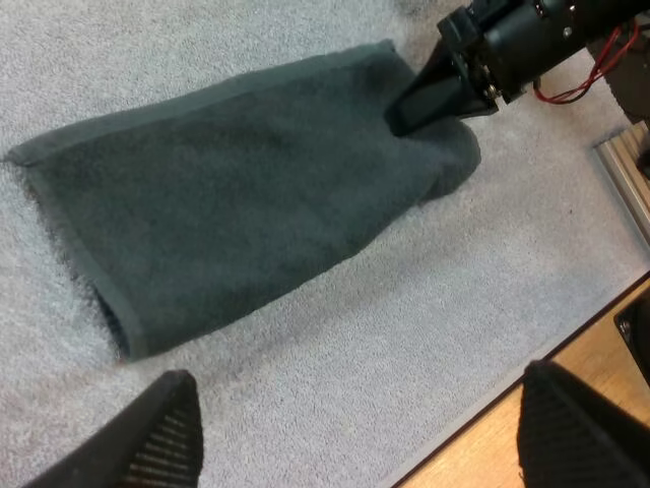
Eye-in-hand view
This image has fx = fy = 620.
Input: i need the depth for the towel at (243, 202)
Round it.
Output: Approximately 39 centimetres.
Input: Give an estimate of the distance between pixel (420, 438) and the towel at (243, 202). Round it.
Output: Approximately 19 centimetres.
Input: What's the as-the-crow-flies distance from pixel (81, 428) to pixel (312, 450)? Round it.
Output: Approximately 13 centimetres.
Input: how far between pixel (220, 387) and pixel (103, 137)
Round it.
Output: Approximately 16 centimetres.
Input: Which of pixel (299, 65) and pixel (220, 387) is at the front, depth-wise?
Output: Pixel (220, 387).
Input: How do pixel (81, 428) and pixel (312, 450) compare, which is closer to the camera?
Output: Pixel (81, 428).
